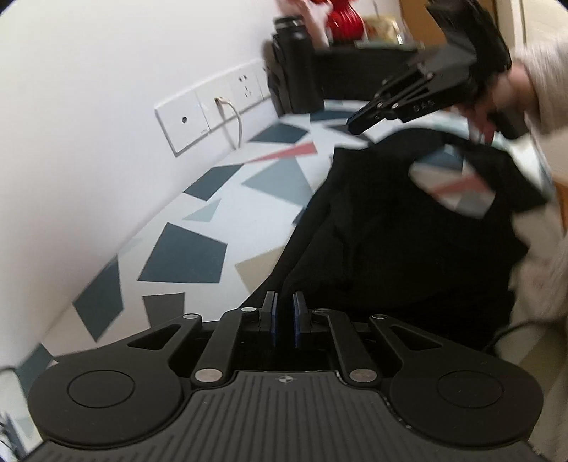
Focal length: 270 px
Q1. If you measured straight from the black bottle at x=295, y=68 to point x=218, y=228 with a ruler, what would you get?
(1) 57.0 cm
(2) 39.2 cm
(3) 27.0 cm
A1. (2) 39.2 cm

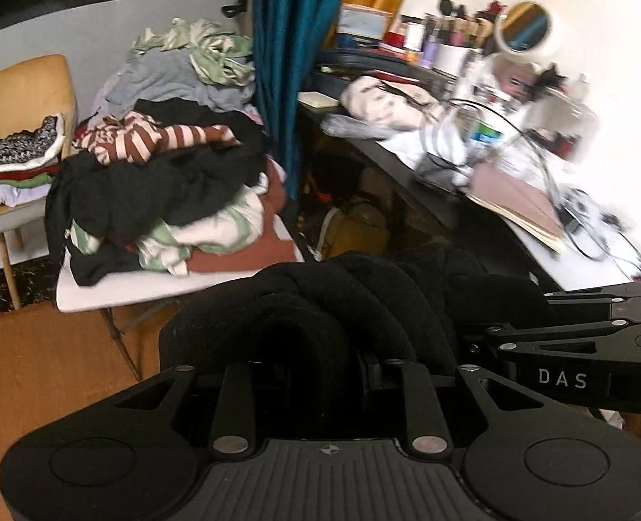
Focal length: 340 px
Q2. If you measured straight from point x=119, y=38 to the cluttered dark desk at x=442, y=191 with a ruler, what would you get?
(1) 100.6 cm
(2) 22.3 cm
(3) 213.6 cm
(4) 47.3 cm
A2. (3) 213.6 cm

